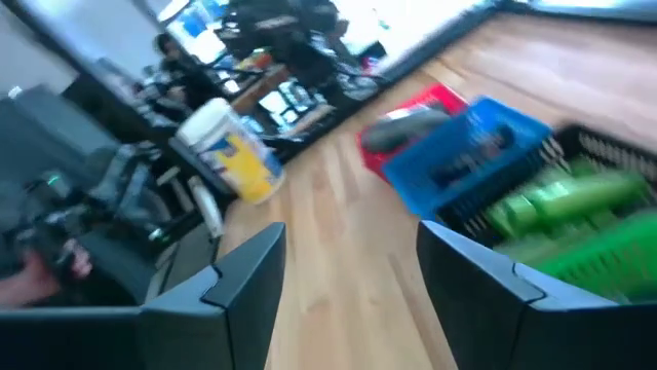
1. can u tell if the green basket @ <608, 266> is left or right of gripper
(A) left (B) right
(B)
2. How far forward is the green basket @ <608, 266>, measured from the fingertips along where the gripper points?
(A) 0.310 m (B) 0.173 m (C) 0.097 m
(C)
